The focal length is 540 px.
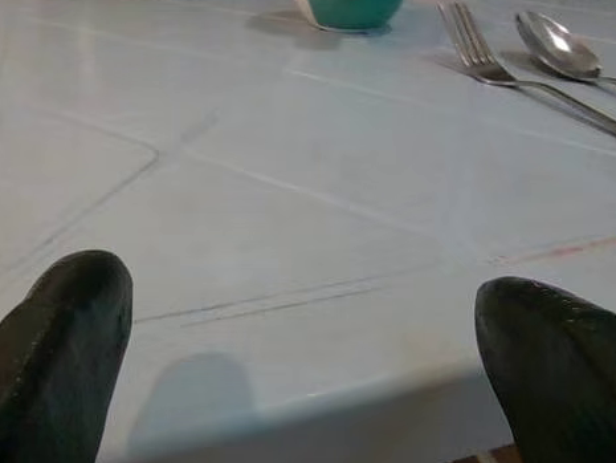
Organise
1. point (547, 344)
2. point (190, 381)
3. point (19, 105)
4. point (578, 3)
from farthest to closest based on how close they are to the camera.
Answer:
point (578, 3), point (19, 105), point (190, 381), point (547, 344)

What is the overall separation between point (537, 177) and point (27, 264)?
0.188 metres

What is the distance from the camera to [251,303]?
144 mm

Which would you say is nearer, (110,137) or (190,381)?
(190,381)

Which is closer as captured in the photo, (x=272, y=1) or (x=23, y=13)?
(x=23, y=13)

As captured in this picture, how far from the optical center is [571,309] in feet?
0.272

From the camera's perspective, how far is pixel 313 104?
26.8 cm

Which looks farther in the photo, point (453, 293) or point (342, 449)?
point (453, 293)

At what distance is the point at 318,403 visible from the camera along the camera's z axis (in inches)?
4.76

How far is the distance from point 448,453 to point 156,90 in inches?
8.34

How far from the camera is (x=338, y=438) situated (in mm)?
128

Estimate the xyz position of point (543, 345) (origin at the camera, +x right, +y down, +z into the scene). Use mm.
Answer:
(35, 17, 82)

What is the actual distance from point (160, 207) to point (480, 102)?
0.599 feet

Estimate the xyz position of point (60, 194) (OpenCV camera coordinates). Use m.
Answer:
(-0.085, -0.013, 0.181)

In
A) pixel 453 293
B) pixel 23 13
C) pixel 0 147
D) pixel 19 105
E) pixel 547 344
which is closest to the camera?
pixel 547 344

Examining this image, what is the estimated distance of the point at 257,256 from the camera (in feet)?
0.531

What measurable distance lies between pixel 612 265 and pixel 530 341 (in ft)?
0.352

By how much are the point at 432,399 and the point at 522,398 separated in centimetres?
4.9

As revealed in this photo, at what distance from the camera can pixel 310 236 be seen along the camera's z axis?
0.173 m

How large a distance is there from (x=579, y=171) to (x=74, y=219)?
0.196 m

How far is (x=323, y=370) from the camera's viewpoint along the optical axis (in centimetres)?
12.6

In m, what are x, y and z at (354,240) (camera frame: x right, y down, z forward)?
(0.015, 0.003, 0.173)

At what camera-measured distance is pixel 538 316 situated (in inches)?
3.36
